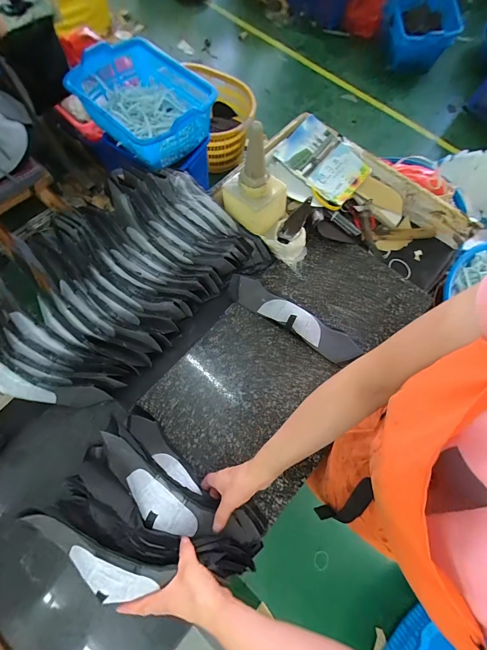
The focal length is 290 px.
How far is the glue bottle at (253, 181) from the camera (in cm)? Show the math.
Endpoints: (262, 125), (224, 208)
Actual span ≈ 19.4 cm
Apparent span = √((262 − 224)² + (208 − 125)²) = 91 px
Depth = focal length × actual span / apparent span = 290 × 19.4 / 91 = 61.8 cm
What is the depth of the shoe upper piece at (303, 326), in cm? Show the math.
Endpoints: (230, 280), (356, 358)
Actual span ≈ 32.8 cm
Apparent span = √((356 − 230)² + (358 − 280)²) = 148 px
Depth = focal length × actual span / apparent span = 290 × 32.8 / 148 = 64.3 cm
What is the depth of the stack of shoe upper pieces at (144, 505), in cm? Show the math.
Endpoints: (98, 436), (253, 568)
Actual span ≈ 32.5 cm
Apparent span = √((253 − 98)² + (568 − 436)²) = 204 px
Depth = focal length × actual span / apparent span = 290 × 32.5 / 204 = 46.2 cm
